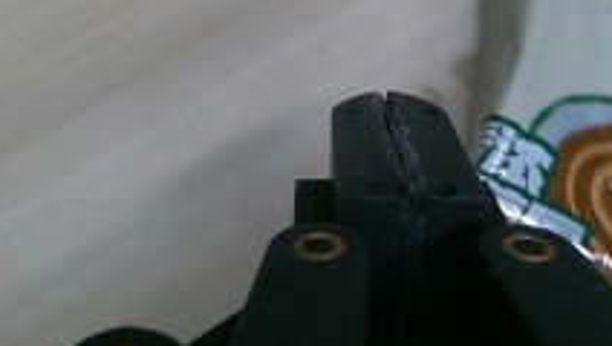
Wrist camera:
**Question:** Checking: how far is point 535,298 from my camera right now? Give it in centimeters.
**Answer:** Relative to the camera, point 535,298 sits at a depth of 6.6 cm.

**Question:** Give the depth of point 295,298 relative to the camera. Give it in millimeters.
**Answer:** Point 295,298 sits 66 mm from the camera.

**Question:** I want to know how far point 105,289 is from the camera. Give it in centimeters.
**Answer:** The range from the camera to point 105,289 is 13.0 cm.

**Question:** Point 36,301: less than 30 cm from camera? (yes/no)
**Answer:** yes

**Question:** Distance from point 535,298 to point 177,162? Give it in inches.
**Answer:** The segment joining point 177,162 and point 535,298 has a length of 3.4 in.

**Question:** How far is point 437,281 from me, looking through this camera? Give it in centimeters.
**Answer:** The distance between the lens and point 437,281 is 8.2 cm.

